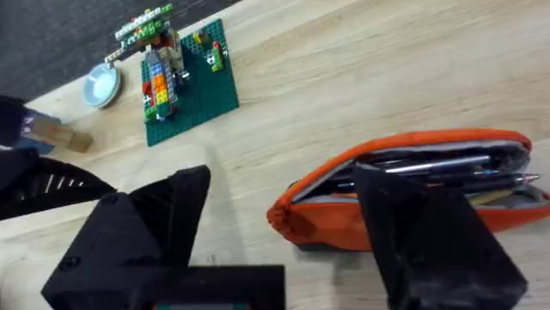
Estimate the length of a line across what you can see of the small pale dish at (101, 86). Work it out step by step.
Real size ~ 8.5 cm
Edges: (85, 102), (119, 68)
Size in pixels = sqrt((119 - 85)**2 + (102 - 68)**2) = 48 px
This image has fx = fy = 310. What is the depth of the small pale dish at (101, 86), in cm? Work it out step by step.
Depth = focal length * real size / size in pixels = 310 * 8.5 / 48 = 54.9 cm
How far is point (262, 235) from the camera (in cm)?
37.0
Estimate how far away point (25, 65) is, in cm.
221.7
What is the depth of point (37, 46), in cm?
222.0
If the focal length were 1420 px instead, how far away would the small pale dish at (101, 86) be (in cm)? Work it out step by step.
Depth = focal length * real size / size in pixels = 1420 * 8.5 / 48 = 251.5 cm
